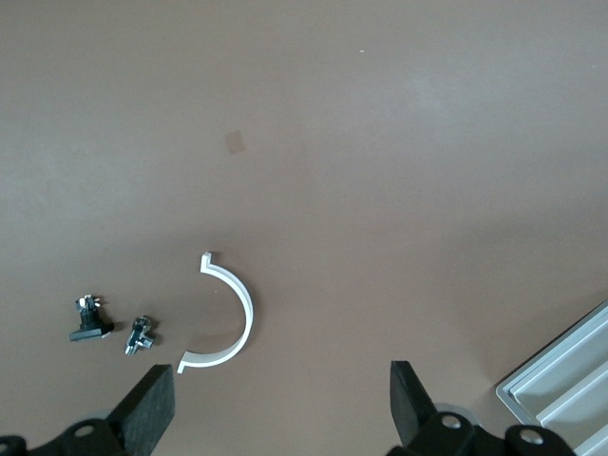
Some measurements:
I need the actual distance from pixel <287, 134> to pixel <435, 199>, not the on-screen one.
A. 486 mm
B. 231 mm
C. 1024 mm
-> B. 231 mm
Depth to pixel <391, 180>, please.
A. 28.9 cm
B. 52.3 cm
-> B. 52.3 cm
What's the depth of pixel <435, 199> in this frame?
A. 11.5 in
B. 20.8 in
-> B. 20.8 in
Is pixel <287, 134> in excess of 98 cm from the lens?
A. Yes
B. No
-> B. No
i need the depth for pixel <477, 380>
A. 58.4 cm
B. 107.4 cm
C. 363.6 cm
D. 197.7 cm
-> A. 58.4 cm
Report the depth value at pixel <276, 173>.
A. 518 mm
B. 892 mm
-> A. 518 mm
